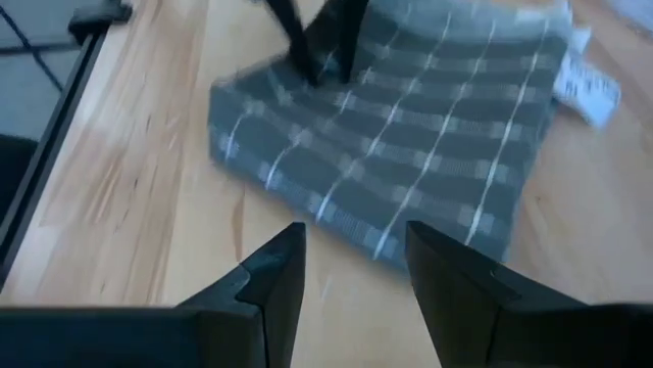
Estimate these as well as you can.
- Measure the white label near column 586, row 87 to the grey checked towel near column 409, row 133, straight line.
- Roughly 132 millimetres.
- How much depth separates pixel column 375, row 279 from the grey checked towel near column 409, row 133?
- Roughly 36 millimetres.
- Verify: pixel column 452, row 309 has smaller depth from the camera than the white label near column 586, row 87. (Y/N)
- Y.
